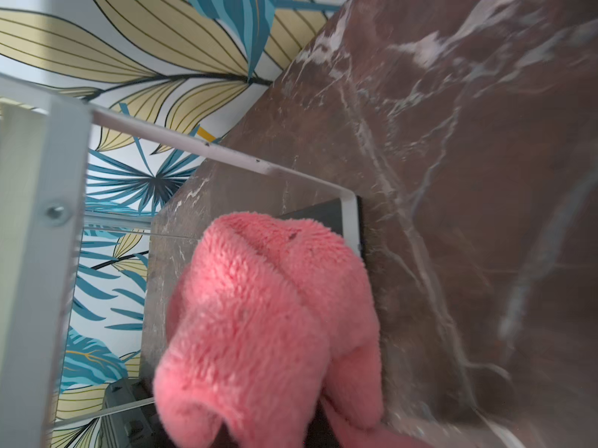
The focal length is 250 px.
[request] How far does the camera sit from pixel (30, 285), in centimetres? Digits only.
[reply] 6.7
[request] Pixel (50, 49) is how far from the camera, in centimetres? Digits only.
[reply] 25.5
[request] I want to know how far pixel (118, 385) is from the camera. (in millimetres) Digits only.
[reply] 565
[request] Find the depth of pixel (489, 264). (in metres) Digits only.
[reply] 0.136
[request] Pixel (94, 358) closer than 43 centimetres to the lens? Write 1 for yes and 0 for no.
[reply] 0
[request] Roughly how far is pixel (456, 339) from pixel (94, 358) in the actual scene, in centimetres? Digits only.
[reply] 85.9
